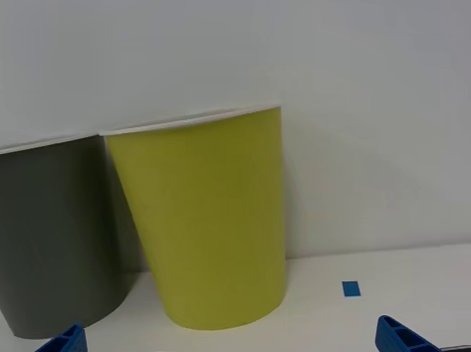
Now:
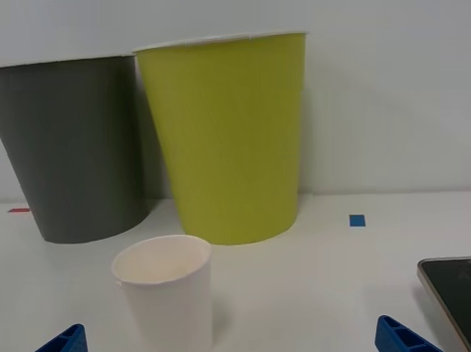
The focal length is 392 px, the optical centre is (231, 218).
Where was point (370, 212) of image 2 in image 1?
[364, 276]
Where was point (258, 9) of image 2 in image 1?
[229, 78]
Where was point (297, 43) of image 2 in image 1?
[273, 117]
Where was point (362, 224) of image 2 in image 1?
[357, 293]
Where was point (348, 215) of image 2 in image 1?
[340, 282]
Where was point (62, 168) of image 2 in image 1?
[29, 260]
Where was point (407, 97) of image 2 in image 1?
[388, 156]
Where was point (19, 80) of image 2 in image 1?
out of view
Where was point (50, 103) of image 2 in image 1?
[13, 194]
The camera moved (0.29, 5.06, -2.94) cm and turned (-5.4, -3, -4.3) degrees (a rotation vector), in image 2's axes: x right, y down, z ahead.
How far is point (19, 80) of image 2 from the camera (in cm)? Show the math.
Same point in image 1: out of view, so can't triangulate
Estimated depth ≈ 42.3 cm
